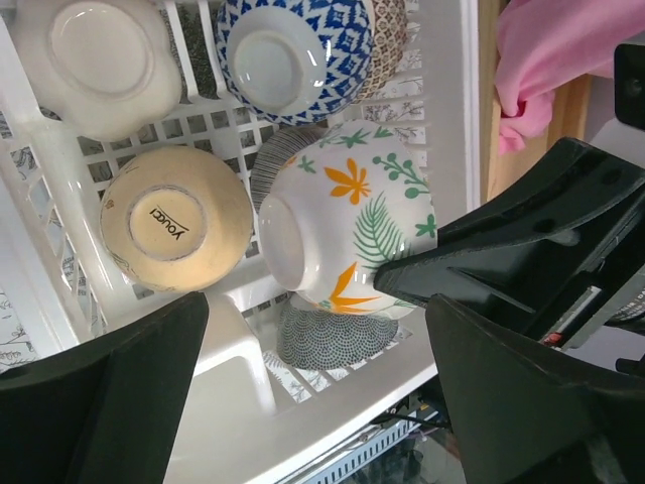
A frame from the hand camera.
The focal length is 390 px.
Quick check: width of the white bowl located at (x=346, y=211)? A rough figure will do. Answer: ~9 centimetres
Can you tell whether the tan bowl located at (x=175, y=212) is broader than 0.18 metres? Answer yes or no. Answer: No
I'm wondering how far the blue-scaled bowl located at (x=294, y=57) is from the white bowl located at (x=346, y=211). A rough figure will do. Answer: ~12 centimetres
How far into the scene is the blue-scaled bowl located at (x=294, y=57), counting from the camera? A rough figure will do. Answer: ~24 centimetres
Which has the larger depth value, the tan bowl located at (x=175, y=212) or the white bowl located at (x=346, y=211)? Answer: The tan bowl
